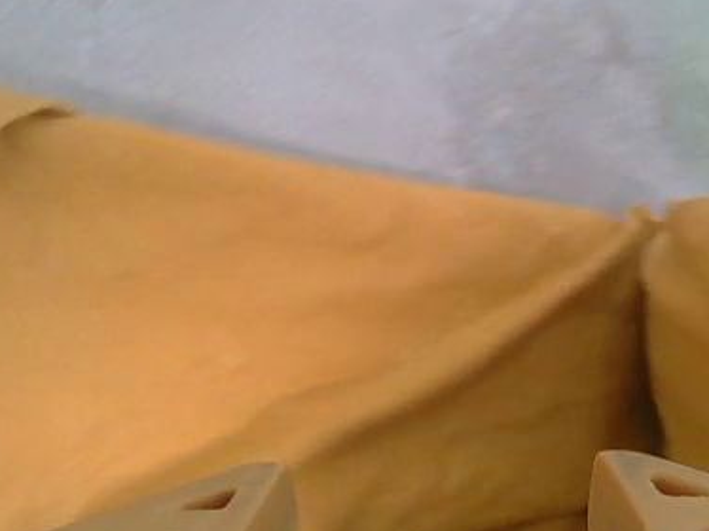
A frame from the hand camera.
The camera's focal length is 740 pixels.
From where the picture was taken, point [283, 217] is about 0.202 m away.
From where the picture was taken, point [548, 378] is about 0.248 m away.
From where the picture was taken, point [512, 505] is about 0.236 m away.
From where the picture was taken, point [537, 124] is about 0.289 m away.
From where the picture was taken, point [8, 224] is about 0.164 m away.
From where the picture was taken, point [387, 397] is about 0.212 m away.
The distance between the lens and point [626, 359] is 0.265 m.
